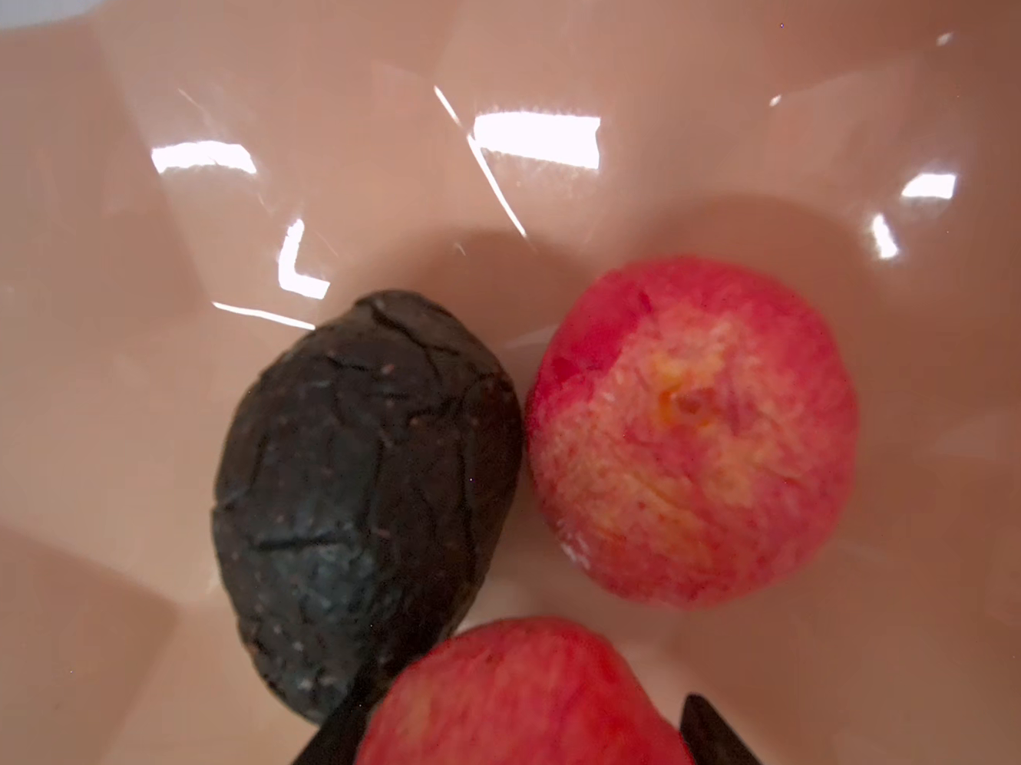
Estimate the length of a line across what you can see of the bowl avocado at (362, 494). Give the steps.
Real size ≈ 6.2 cm
Opposite edges: (228, 596), (511, 384)
Size in pixels = sqrt((511 - 228)^2 + (596 - 384)^2) = 354 px
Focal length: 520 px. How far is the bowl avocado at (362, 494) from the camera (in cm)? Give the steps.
Distance = focal length * real size / size in pixels = 520 * 6.2 / 354 = 9.1 cm
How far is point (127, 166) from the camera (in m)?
0.106
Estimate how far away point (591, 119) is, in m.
0.101
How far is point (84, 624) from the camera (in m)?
0.118
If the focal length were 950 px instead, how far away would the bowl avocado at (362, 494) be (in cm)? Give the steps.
Distance = focal length * real size / size in pixels = 950 * 6.2 / 354 = 16.6 cm
